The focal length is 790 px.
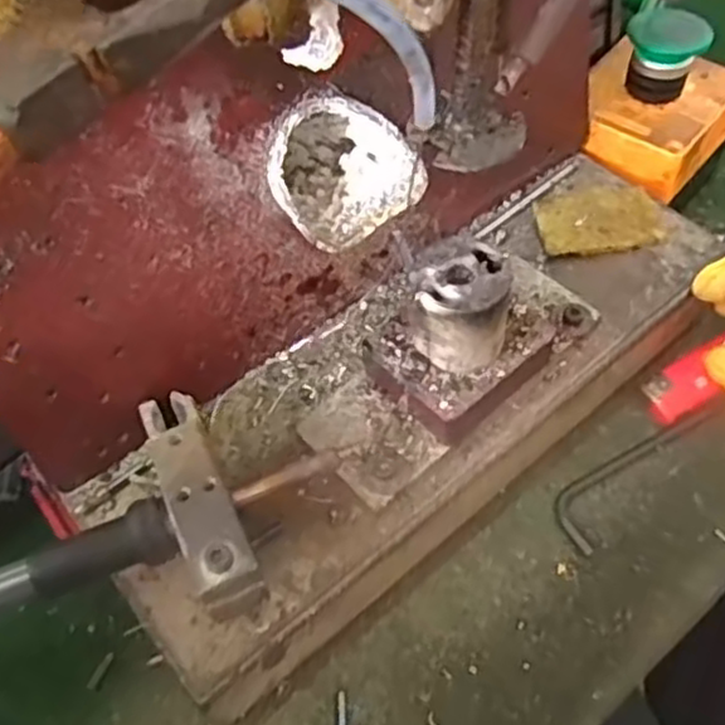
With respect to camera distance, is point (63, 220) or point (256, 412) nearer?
point (63, 220)

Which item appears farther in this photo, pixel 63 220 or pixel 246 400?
pixel 246 400

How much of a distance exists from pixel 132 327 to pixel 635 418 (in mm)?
231

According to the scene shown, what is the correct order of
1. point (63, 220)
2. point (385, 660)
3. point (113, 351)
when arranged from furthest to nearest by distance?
point (385, 660) → point (113, 351) → point (63, 220)

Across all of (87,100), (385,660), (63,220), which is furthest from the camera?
(385,660)

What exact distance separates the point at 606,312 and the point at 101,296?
0.213 meters

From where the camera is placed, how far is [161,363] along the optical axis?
0.312 meters

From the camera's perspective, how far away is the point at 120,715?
1.039 feet

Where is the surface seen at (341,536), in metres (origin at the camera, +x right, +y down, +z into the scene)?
(-0.008, 0.065, 0.297)

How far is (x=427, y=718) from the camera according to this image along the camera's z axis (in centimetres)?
30.9

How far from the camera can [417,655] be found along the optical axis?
321mm

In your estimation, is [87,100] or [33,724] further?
[33,724]

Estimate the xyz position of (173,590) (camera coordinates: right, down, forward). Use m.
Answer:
(-0.070, 0.084, 0.291)

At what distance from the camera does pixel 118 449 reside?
32.0 cm

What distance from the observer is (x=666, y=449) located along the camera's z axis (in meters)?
0.362

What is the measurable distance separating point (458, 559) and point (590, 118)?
227 millimetres

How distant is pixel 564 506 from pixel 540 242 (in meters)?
0.122

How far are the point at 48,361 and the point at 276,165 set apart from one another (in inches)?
4.24

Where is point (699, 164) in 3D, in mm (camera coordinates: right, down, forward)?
(173, -102, 405)

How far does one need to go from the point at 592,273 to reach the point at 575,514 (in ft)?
0.356

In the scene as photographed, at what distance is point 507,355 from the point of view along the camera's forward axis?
301 mm

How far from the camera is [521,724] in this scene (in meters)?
0.305

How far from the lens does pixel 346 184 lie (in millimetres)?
311
